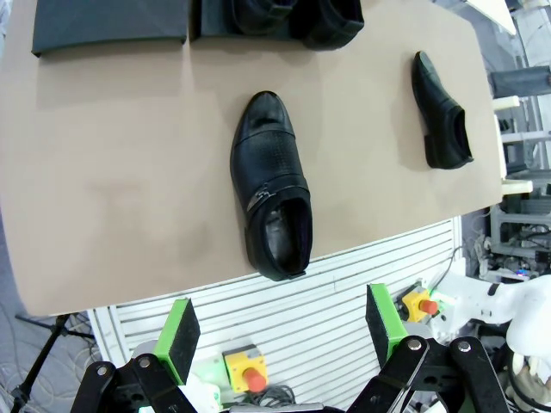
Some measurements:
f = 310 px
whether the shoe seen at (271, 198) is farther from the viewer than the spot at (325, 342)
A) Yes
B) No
B
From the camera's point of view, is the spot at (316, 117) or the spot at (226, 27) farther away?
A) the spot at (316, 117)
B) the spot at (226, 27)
A
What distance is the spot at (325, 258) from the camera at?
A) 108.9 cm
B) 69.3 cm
B
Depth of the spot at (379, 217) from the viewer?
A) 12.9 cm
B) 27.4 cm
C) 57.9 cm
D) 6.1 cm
C
